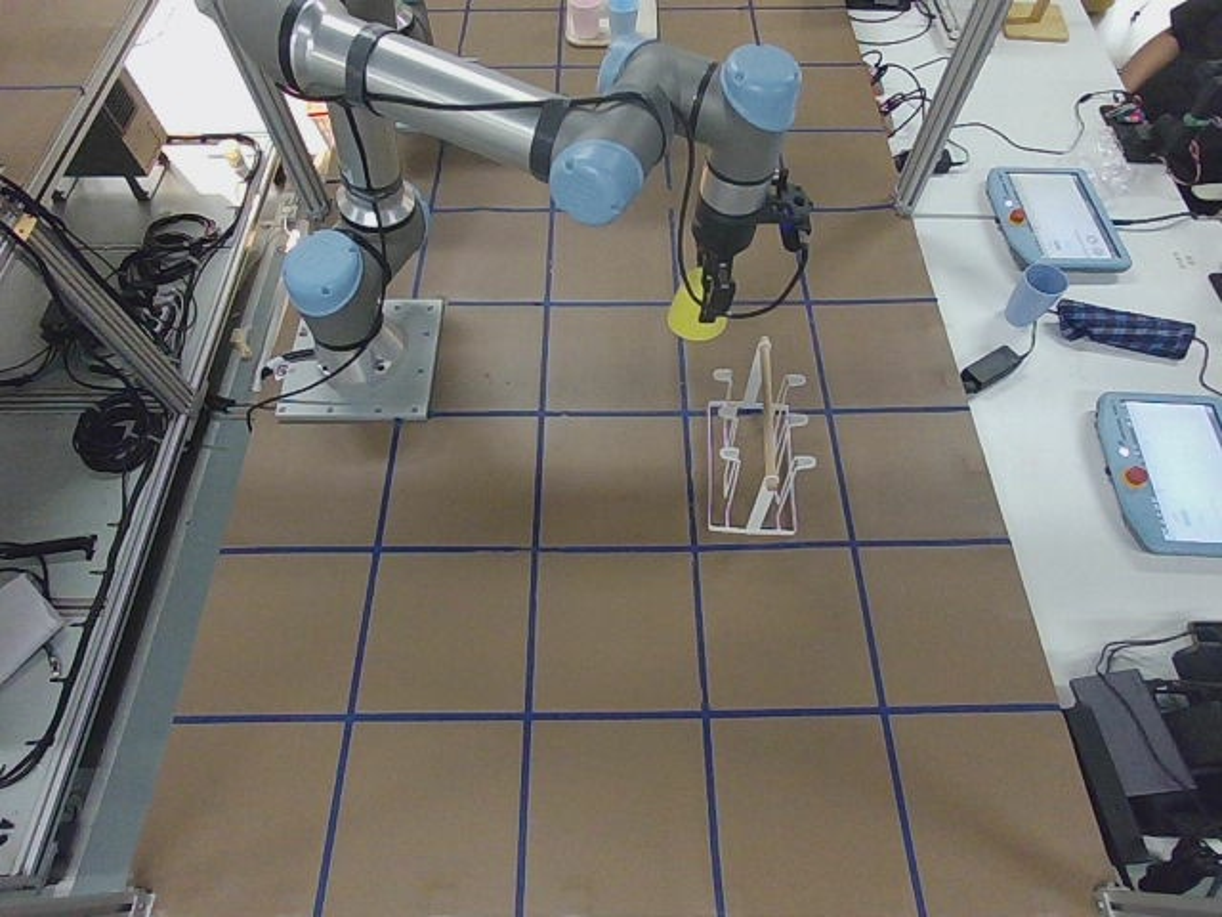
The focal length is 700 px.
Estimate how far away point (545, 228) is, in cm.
139.5
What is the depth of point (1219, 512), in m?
1.137
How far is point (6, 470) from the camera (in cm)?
186.5
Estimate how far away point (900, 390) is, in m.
1.197
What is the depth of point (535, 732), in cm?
93.6
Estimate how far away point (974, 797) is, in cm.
89.0
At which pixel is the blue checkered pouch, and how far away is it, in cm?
(1077, 319), 133.0 cm
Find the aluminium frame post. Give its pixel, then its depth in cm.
(967, 79), 114.6 cm
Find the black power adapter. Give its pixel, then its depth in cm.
(974, 377), 127.6 cm
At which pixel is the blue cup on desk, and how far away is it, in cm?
(1041, 283), 131.5 cm
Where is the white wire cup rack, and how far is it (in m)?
(749, 438), 1.146 m
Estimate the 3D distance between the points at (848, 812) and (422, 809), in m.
0.536
